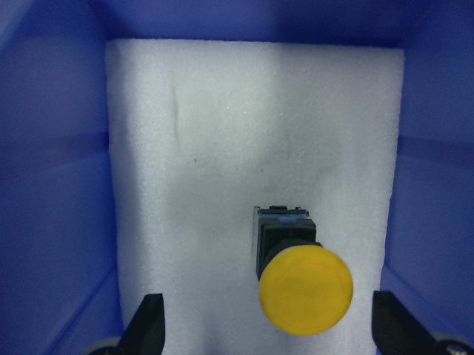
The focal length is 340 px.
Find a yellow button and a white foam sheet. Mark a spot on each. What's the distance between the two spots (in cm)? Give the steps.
Yellow button: pixel (306, 280), depth ≈ 13.5 cm
White foam sheet: pixel (226, 129), depth ≈ 20.2 cm
Gap across the image ≈ 7.7 cm
Depth gap = 20.2 − 13.5 = 6.7 cm
Straight-line distance = √(gap across the image² + depth gap²) = √(7.7² + 6.7²) = 10.2 cm
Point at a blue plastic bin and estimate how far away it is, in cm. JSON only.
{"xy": [60, 293], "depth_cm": 14.8}
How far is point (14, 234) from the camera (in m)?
0.12
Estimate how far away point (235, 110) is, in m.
0.20
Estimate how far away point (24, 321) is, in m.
0.12
